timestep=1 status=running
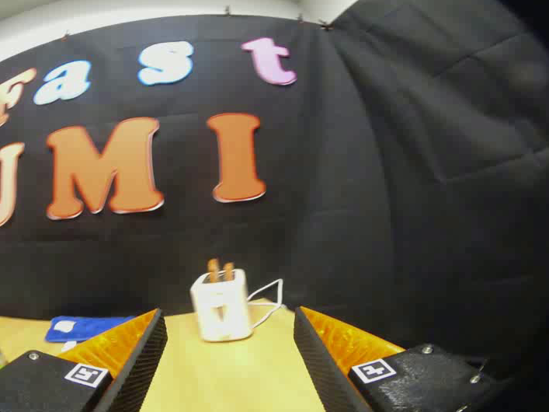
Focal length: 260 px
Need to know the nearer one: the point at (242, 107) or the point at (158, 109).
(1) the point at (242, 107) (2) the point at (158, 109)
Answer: 2
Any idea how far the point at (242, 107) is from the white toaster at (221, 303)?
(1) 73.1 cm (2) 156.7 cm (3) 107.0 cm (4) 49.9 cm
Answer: 1
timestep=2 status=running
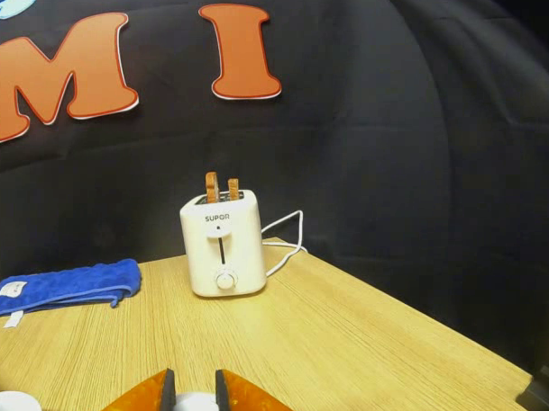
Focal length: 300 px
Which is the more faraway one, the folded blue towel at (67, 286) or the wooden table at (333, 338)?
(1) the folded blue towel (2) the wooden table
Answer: 1
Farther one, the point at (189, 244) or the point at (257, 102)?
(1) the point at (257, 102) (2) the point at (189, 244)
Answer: 1
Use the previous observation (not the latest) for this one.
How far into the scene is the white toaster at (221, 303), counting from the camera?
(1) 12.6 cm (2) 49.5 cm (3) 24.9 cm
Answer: 2
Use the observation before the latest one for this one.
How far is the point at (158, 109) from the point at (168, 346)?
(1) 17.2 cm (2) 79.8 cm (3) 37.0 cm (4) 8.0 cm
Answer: 2
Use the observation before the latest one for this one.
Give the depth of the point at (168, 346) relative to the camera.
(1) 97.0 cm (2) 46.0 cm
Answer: 2
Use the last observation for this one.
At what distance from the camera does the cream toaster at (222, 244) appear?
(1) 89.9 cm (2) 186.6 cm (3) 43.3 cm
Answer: 3
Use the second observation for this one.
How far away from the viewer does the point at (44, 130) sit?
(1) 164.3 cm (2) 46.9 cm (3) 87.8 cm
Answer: 2
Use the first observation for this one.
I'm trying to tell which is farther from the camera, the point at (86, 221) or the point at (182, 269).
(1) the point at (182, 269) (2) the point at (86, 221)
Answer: 1
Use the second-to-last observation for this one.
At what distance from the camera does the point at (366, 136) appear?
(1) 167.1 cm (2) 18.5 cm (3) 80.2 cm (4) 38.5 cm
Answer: 3
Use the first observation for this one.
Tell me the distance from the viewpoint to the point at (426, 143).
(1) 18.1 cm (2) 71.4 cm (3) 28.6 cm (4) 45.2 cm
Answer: 2
